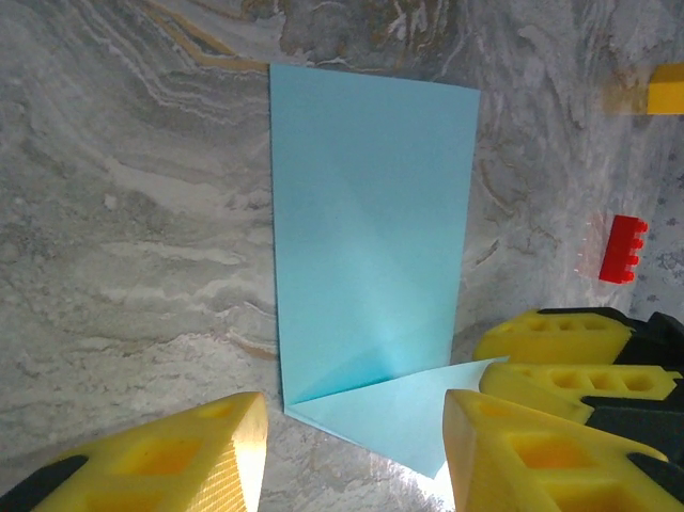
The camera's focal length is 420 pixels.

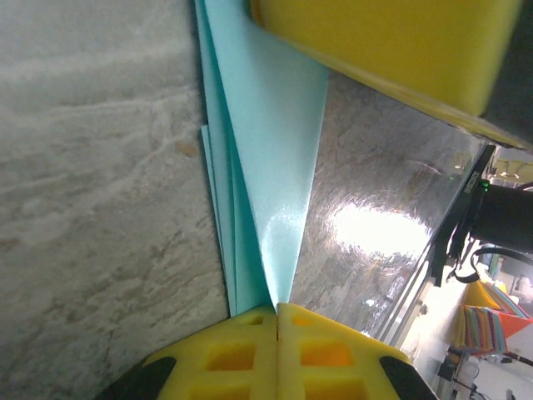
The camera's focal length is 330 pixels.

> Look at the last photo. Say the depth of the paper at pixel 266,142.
3 in from the camera.
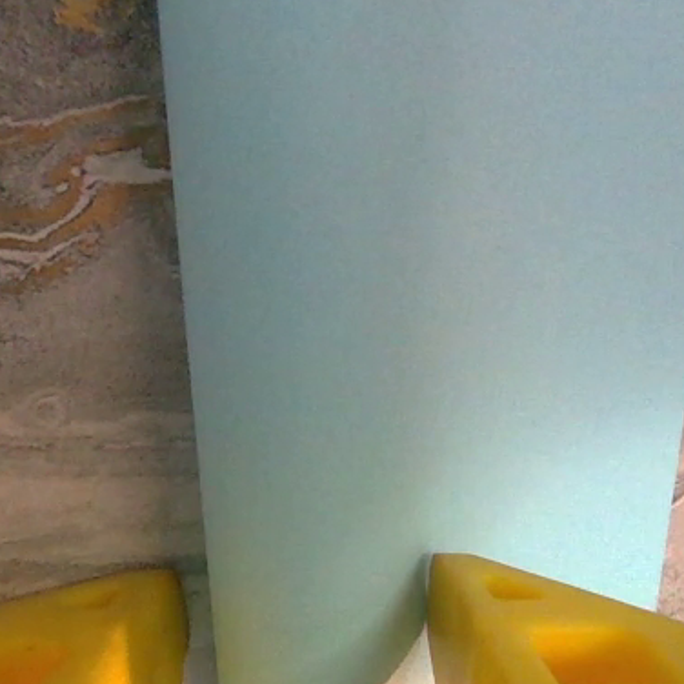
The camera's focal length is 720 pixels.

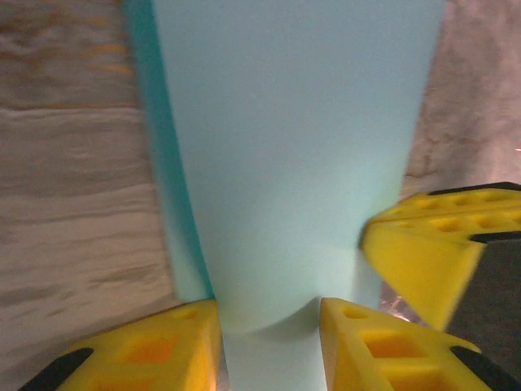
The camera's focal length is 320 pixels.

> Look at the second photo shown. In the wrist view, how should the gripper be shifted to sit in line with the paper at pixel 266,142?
Adjust 0 in to the left and 2 in up.
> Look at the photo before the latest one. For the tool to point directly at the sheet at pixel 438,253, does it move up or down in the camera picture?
It's up.
